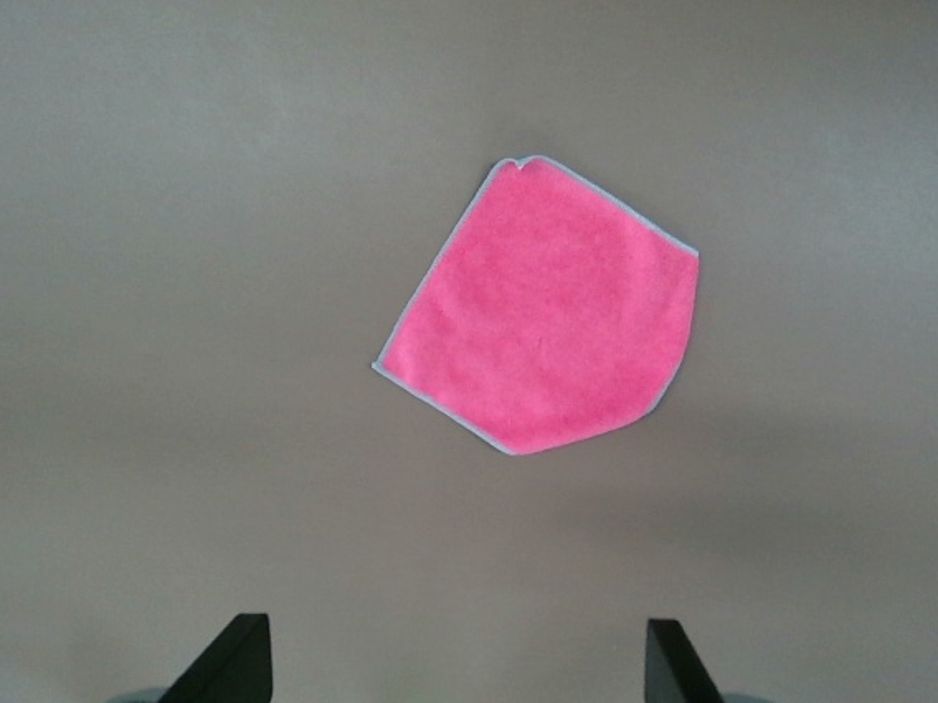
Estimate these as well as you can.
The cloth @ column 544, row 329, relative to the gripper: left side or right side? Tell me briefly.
In this image, the cloth @ column 544, row 329 sits on the gripper's right.
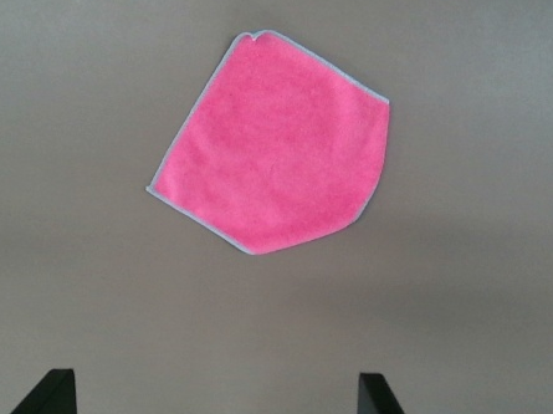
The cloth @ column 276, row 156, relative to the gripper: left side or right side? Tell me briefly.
In this image, the cloth @ column 276, row 156 sits on the gripper's right.
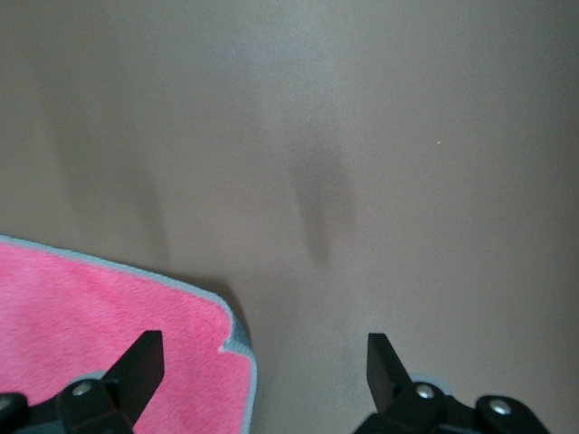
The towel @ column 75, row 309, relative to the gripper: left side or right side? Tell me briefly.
In this image, the towel @ column 75, row 309 sits on the gripper's left.
